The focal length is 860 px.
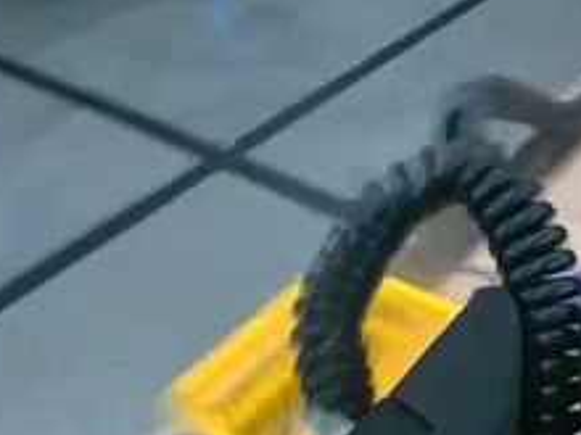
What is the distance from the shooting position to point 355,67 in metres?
2.601

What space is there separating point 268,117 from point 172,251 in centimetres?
58.9

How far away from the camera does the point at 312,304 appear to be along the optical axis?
12.3 cm

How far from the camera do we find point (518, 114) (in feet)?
1.842

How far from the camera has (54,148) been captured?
8.212 ft

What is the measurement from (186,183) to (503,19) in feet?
3.865

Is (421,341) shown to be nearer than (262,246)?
Yes

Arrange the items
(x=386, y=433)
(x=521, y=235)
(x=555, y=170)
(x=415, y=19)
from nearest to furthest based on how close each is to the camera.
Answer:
(x=386, y=433), (x=521, y=235), (x=555, y=170), (x=415, y=19)

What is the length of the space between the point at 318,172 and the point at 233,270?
0.376 meters

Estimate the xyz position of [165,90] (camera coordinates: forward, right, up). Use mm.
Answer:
(2680, -360, 382)

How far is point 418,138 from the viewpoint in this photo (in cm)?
221.1

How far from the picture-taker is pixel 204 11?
314.6 centimetres

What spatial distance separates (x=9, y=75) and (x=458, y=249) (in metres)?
2.705

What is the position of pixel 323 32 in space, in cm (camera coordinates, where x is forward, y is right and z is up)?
(283.5, 11.4, 60.9)

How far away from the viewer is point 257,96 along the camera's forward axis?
254.8 cm

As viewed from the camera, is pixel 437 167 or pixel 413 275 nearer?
pixel 437 167

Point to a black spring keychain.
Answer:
(426, 241)

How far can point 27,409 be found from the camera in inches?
67.17
